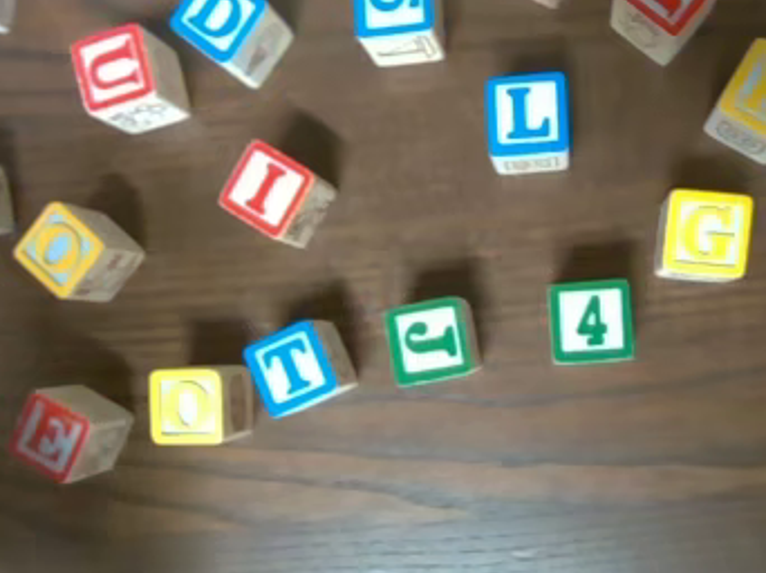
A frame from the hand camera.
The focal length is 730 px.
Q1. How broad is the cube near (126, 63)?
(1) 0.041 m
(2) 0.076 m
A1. (1)

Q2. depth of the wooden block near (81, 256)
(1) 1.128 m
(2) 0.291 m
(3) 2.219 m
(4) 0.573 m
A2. (2)

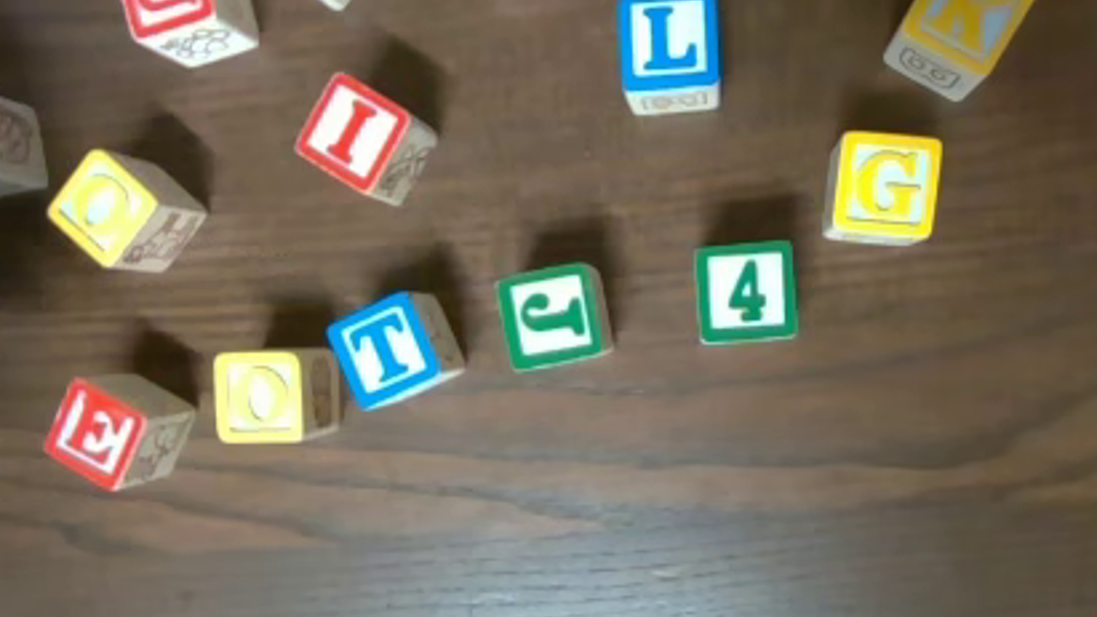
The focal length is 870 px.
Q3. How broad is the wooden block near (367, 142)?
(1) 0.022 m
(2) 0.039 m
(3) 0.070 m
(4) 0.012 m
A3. (2)

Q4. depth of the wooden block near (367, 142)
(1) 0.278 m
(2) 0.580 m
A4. (1)

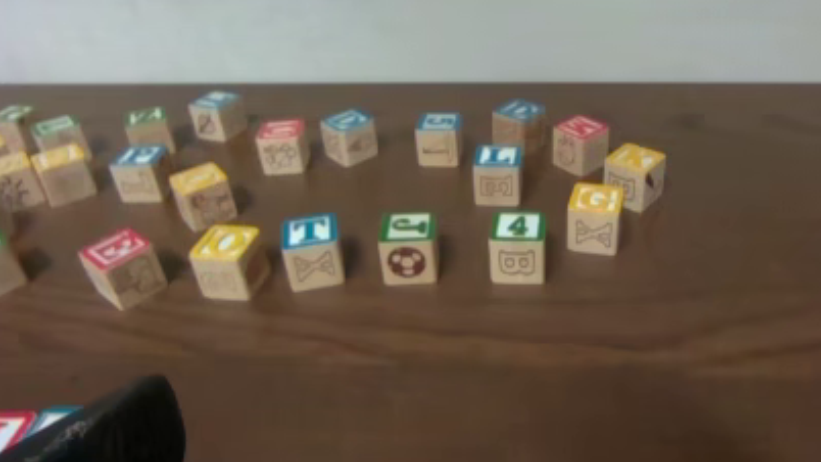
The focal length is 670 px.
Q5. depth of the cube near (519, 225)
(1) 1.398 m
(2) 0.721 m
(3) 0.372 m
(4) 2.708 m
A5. (3)

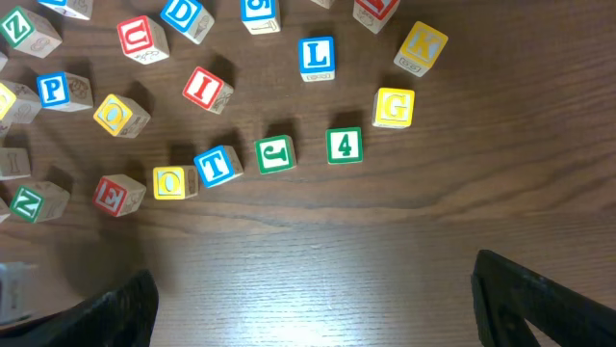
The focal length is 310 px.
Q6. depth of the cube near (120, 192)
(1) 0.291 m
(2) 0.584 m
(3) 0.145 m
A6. (1)

